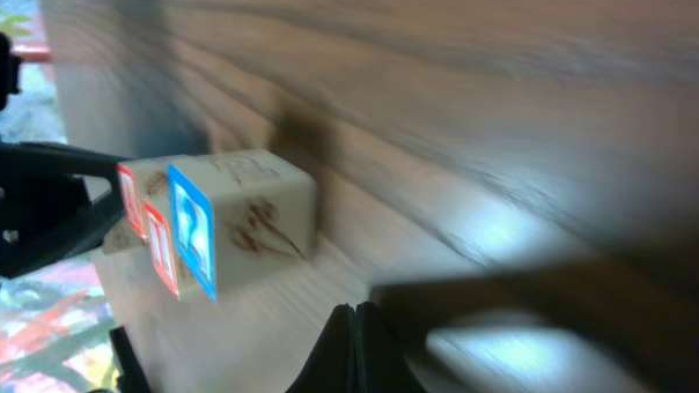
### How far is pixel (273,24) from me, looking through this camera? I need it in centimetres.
It's roughly 10.2 cm from the lens.

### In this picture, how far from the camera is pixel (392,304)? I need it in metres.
0.087 m from the camera.

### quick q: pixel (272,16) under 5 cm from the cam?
no

